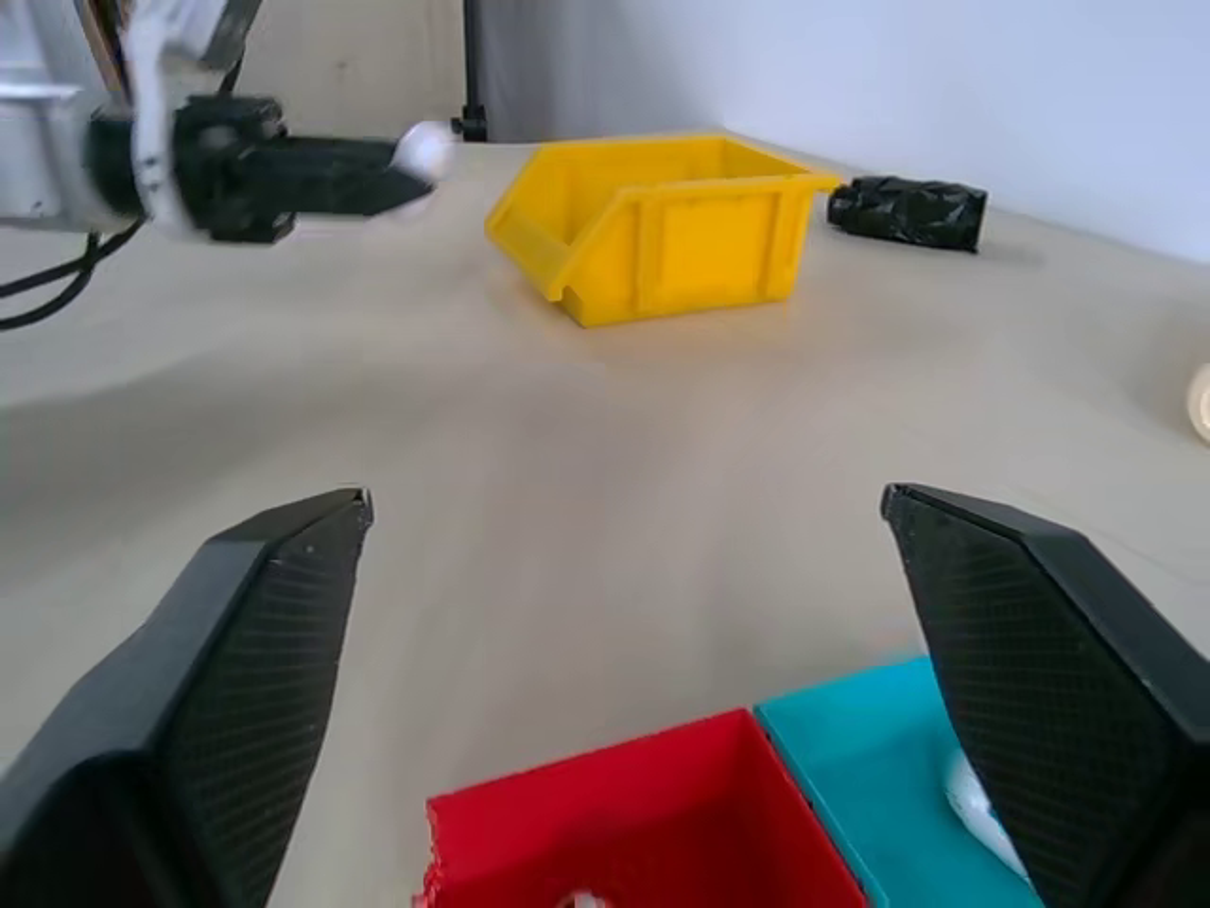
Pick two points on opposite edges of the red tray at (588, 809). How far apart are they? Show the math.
Actual size ≈ 7.2 cm
Opposite edges: (430, 809), (810, 809)
Apparent size = 810 - 430 = 380 px
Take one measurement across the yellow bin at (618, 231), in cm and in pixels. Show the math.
Actual size ≈ 18.3 cm
Opposite edges: (492, 238), (806, 223)
Apparent size = sqrt((806 - 492)^2 + (238 - 223)^2) = 314 px
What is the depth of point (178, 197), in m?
0.27
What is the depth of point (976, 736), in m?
0.08
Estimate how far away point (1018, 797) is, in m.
0.07
